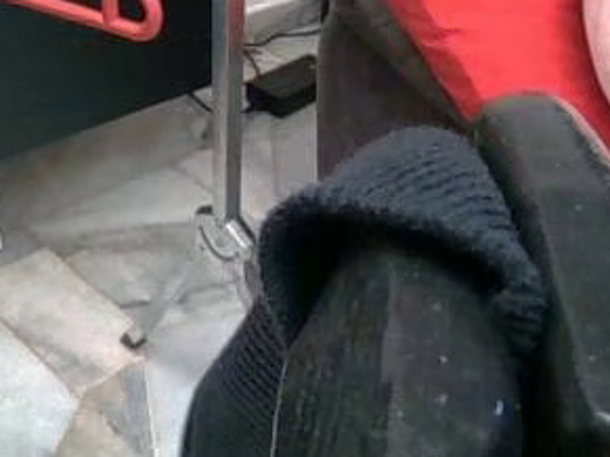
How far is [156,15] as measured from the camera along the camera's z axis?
47.3 cm

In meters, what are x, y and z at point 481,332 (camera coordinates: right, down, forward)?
(0.012, 0.007, 0.059)

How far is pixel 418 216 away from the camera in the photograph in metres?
0.061

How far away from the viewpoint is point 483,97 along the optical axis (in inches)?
29.57

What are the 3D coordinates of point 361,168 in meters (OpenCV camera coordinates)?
(0.005, -0.005, 0.069)

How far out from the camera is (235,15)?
2.469 ft

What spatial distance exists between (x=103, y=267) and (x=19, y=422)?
29.7 centimetres

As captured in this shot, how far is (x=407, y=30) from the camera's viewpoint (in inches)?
30.94

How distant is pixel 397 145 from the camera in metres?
0.073

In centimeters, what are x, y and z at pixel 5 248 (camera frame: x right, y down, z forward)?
(-45.8, 2.9, 132.9)

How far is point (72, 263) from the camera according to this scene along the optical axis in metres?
1.308

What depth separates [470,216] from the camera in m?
0.063

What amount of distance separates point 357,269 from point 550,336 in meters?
0.015

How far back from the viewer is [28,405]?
1090 mm
